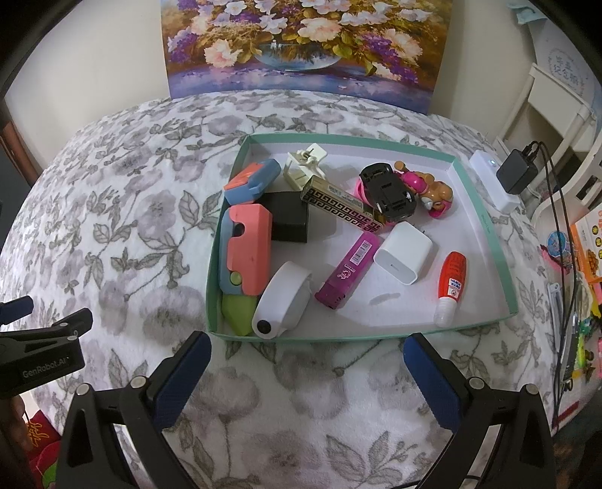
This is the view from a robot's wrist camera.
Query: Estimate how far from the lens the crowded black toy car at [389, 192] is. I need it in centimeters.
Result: 19.4
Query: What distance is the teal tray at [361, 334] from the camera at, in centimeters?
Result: 18.1
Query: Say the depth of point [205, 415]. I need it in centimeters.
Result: 14.6
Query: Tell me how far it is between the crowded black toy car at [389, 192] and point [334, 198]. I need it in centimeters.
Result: 5.4
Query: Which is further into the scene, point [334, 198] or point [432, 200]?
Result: point [432, 200]
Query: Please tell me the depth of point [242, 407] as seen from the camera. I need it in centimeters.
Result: 15.2
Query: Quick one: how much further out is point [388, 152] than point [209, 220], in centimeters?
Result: 4.1
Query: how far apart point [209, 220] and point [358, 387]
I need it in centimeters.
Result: 21.3
